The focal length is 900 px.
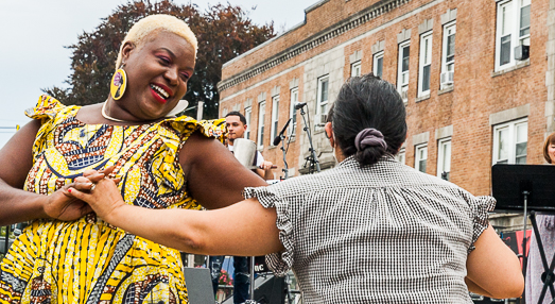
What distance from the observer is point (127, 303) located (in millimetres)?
2798

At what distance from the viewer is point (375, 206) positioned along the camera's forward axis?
2.71 metres

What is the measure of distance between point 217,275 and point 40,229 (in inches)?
256

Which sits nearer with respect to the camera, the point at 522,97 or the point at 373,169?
the point at 373,169

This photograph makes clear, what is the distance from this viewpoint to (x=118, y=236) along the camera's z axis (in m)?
2.88

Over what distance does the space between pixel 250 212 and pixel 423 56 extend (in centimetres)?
2480

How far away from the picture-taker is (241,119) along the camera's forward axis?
10.2m

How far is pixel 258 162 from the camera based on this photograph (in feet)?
31.6

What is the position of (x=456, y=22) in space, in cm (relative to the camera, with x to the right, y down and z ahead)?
(499, -359, 2513)

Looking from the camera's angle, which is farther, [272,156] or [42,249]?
[272,156]

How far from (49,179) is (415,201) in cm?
120

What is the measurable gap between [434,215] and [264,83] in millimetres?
34233

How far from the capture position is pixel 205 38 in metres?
42.5

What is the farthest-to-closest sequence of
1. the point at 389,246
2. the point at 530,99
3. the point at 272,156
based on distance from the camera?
the point at 272,156 > the point at 530,99 > the point at 389,246

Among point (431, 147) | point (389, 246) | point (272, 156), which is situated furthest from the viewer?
point (272, 156)

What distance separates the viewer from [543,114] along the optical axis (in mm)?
21138

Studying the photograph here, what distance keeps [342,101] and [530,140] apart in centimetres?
1943

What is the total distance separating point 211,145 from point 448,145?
2291cm

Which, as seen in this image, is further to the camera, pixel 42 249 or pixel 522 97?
pixel 522 97

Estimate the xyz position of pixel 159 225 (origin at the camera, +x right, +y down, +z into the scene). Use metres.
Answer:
(-0.35, 0.22, 2.69)

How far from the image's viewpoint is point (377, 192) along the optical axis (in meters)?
2.75

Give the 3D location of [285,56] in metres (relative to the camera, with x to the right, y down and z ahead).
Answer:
(0.33, -3.69, 35.12)

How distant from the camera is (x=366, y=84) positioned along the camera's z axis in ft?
9.53
